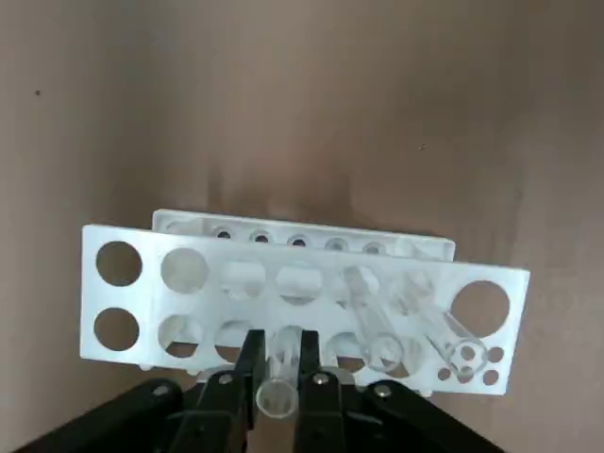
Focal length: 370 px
Query: How far does the camera sit from the surface at (471,170)? No need to be exact. Answer in a sentence.
Result: In camera coordinates, the surface at (471,170) has a depth of 27 centimeters.
Query: How far does the camera sit from the surface at (322,350)? No need to be exact. Answer in a sentence.
Result: In camera coordinates, the surface at (322,350) has a depth of 18 centimeters.
Query: How far does the camera sit from the surface at (21,374)? No need to be exact. Answer in a sentence.
Result: In camera coordinates, the surface at (21,374) has a depth of 29 centimeters.
Query: How far does the camera sit from the surface at (522,213)? No need to be exact. Answer in a sentence.
Result: In camera coordinates, the surface at (522,213) has a depth of 27 centimeters.
Query: How far does the camera sit from the surface at (334,407)? No need to be exact. Answer in a sentence.
Result: In camera coordinates, the surface at (334,407) has a depth of 9 centimeters.
Query: How far does the camera sit from the surface at (265,117)? No need to be exact. Answer in a sentence.
Result: In camera coordinates, the surface at (265,117) has a depth of 26 centimeters.
Query: Are the camera and the surface at (14,283) separated by more than 60 centimeters?
Result: No
Query: Distance from the surface at (334,407) to the surface at (471,170)? No need to be exact. Answer in a sentence.
Result: In the real scene, the surface at (471,170) and the surface at (334,407) are separated by 23 centimeters, point to point.
